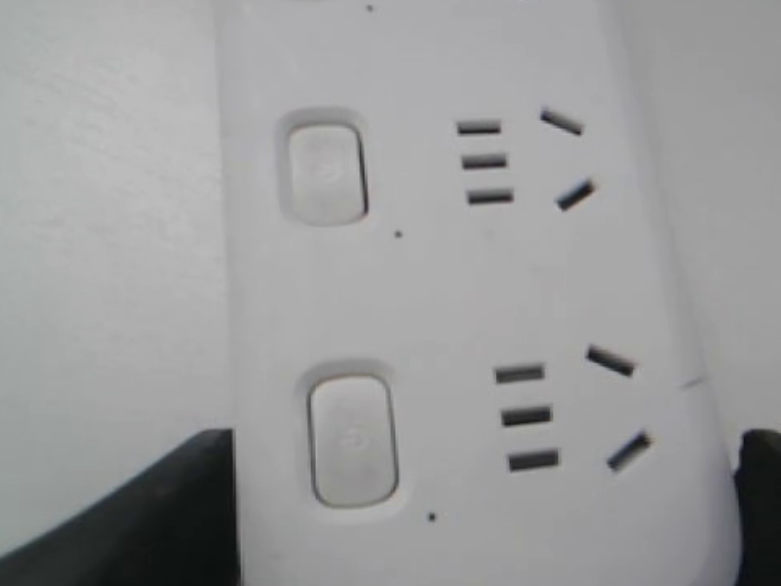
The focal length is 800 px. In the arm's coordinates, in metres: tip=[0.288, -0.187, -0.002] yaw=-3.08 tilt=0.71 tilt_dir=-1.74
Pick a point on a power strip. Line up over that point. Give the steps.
Power strip: at (485, 489)
Where the gripper would land: (496, 520)
Gap right in the picture ~ -0.004 m
Gap up in the picture ~ 0.003 m
Picture right, in the arm's axes = (cos(yaw), sin(yaw)) = (cos(-3.08), sin(-3.08)) = (-0.998, -0.062)
Picture up, in the arm's axes = (-sin(yaw), cos(yaw)) = (0.062, -0.998)
Move = gap right * picture right + gap up * picture up = -0.004 * (-0.998, -0.062) + 0.003 * (0.062, -0.998) = (0.004, -0.003) m
Target = tip + move = (0.288, -0.187) + (0.004, -0.003) = (0.292, -0.190) m
Length of the move = sqrt(0.004**2 + (-0.003)**2) = 0.005 m
Lined up already (within 0.02 m)? 0.005 < 0.02, so yes
